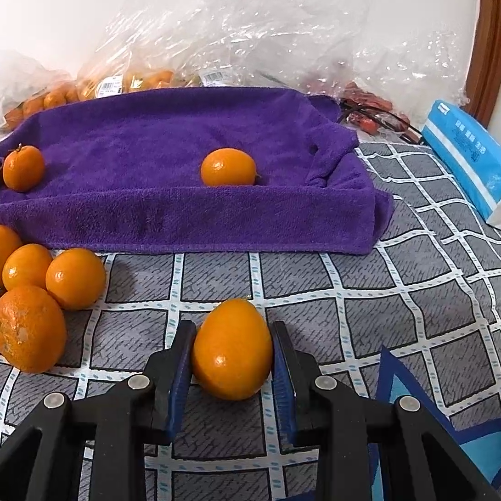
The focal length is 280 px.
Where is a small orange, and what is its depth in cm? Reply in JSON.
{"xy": [227, 165], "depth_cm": 17.2}
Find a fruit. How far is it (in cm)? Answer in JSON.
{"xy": [233, 347], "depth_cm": 9.7}
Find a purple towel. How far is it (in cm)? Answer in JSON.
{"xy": [301, 208], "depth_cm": 14.6}
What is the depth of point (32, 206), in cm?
13.6
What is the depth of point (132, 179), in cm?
20.2
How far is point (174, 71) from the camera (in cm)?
33.8
